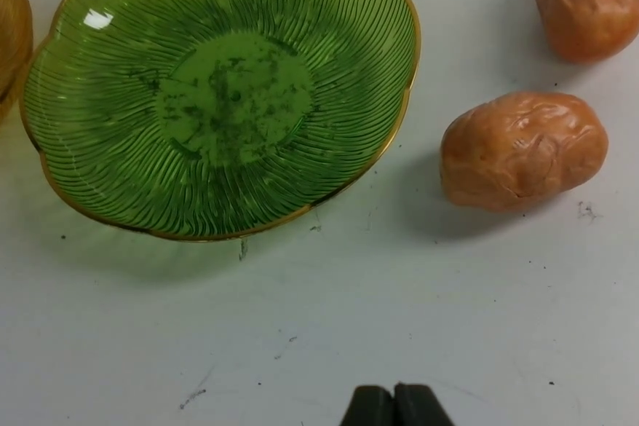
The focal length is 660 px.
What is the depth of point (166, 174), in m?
0.426
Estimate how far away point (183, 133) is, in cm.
44.0
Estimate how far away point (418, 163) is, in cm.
42.0
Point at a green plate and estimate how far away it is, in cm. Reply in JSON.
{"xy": [214, 99], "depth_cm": 45.0}
